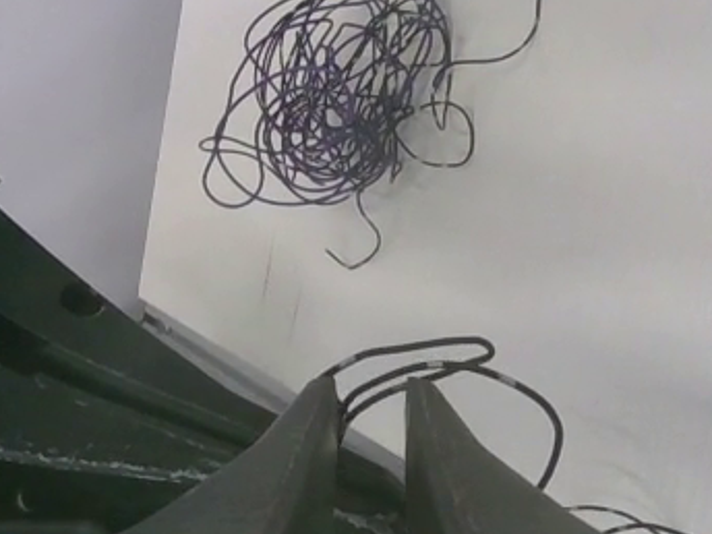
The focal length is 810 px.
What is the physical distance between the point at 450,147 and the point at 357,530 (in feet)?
0.892

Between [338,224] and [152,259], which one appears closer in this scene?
[338,224]

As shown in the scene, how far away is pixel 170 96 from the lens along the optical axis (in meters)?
0.674

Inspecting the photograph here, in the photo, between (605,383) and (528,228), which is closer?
(605,383)

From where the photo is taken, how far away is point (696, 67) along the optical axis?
295mm

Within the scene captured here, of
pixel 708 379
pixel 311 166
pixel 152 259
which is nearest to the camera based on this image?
pixel 708 379

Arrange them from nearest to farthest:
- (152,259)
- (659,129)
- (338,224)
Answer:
1. (659,129)
2. (338,224)
3. (152,259)

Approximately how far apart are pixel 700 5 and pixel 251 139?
32.9cm

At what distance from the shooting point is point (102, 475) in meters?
0.156

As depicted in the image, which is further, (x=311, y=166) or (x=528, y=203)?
(x=311, y=166)

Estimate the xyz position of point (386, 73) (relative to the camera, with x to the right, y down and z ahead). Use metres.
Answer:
(0.015, -0.097, 0.413)

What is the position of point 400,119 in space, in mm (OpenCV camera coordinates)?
(23, -75, 415)

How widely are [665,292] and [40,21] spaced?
56.6cm

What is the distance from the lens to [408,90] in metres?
0.416

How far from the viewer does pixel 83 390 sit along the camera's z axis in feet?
0.517

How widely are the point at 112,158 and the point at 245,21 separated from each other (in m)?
0.213

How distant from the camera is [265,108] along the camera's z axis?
1.433 ft

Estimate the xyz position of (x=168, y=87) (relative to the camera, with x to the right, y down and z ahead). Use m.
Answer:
(-0.167, -0.159, 0.733)

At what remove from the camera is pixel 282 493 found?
0.295 ft

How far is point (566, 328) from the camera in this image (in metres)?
0.330

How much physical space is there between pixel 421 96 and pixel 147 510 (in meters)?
0.298

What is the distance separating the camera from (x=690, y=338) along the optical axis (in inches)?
11.25

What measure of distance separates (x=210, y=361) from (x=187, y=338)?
44 millimetres
